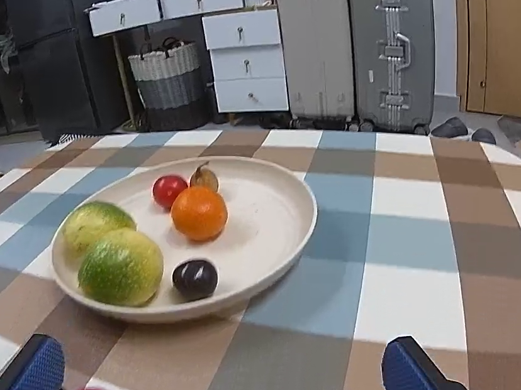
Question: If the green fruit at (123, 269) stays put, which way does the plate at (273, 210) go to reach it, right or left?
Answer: left

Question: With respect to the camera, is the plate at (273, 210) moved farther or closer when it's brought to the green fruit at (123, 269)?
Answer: closer

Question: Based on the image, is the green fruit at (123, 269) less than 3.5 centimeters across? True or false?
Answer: false

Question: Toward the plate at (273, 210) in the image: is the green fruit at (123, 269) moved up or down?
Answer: up

